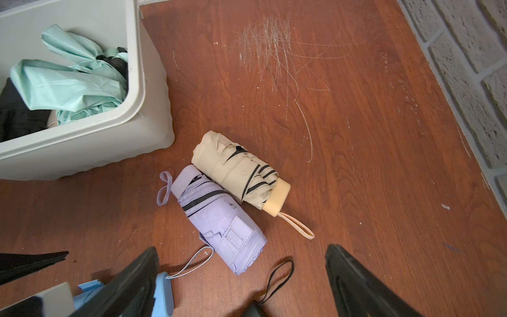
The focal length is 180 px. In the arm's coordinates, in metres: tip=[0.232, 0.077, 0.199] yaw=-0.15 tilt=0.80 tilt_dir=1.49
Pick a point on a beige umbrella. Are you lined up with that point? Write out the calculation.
Beige umbrella: at (235, 169)
Spot straight below the gripper: (255, 237)
Gap right in the picture ≈ -0.027 m
Gap up in the picture ≈ 0.085 m
Picture right, in the arm's axes = (cos(yaw), sin(yaw)) = (cos(-0.15), sin(-0.15)) = (0.989, -0.149)
Picture up, in the arm's axes = (-sin(yaw), cos(yaw)) = (0.149, 0.989)
Move = gap right * picture right + gap up * picture up = -0.027 * (0.989, -0.149) + 0.085 * (0.149, 0.989) = (-0.014, 0.088) m
Goal = tip + move = (0.232, 0.077) + (-0.014, 0.088) = (0.218, 0.165) m
Distance to move = sqrt((-0.014)^2 + 0.088^2) = 0.089 m
Lined up (within 0.02 m)? 0.089 >= 0.02, so no
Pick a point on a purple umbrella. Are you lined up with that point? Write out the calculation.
Purple umbrella: at (222, 219)
Spot straight below the gripper: (255, 237)
Gap right in the picture ≈ -0.045 m
Gap up in the picture ≈ 0.021 m
Picture right, in the arm's axes = (cos(yaw), sin(yaw)) = (cos(-0.15), sin(-0.15)) = (0.989, -0.149)
Picture up, in the arm's axes = (-sin(yaw), cos(yaw)) = (0.149, 0.989)
Move = gap right * picture right + gap up * picture up = -0.045 * (0.989, -0.149) + 0.021 * (0.149, 0.989) = (-0.041, 0.027) m
Goal = tip + move = (0.232, 0.077) + (-0.041, 0.027) = (0.191, 0.104) m
Distance to move = sqrt((-0.041)^2 + 0.027^2) = 0.049 m
Lined up (within 0.02 m)? 0.049 >= 0.02, so no
